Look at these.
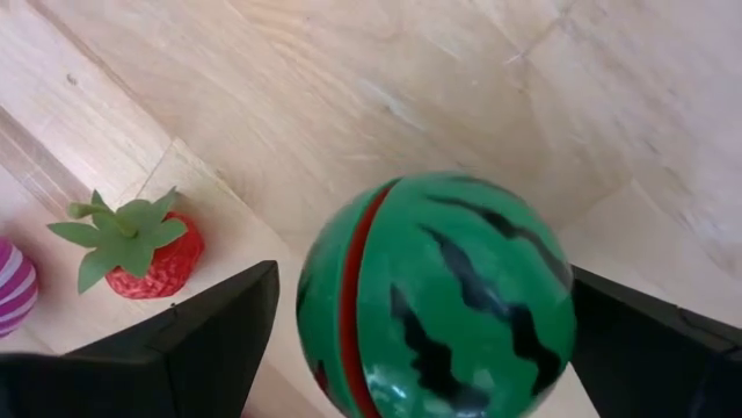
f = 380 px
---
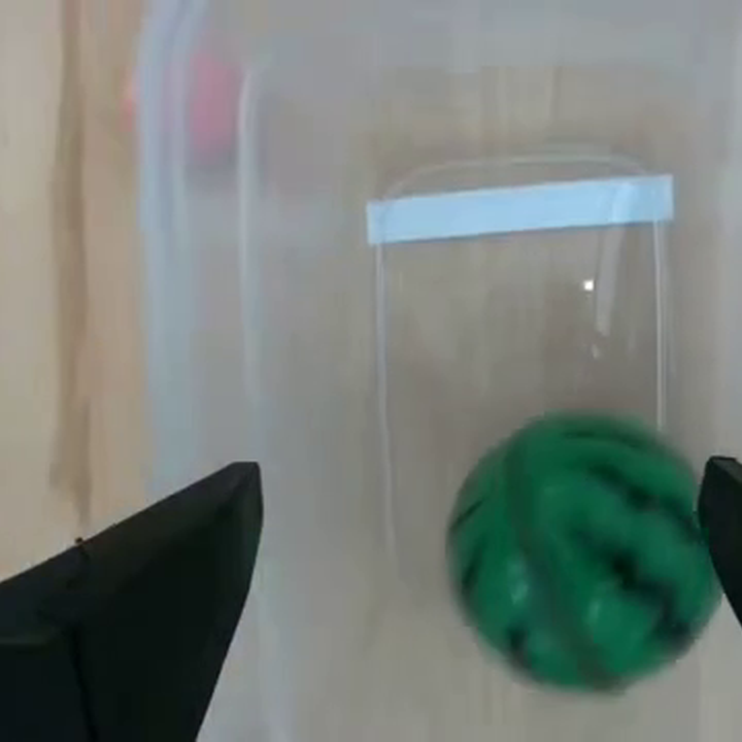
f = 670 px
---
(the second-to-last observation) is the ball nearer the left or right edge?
left
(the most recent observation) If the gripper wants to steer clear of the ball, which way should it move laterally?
left
